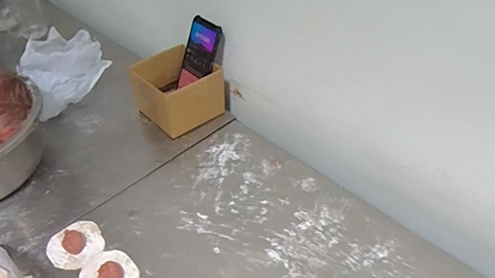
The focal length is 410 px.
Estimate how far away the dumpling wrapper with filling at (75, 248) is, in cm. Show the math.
Opposite edges: (51, 262), (100, 229)
Actual size ~ 9.1 cm
Size in the image = sqrt((100 - 51)**2 + (262 - 229)**2) = 59 px
Depth = focal length * actual size / size in the image = 410 * 9.1 / 59 = 63.2 cm
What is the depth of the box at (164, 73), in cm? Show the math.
Opposite edges: (138, 110), (222, 68)
Actual size ~ 18.7 cm
Size in the image = sqrt((222 - 138)**2 + (110 - 68)**2) = 94 px
Depth = focal length * actual size / size in the image = 410 * 18.7 / 94 = 81.6 cm
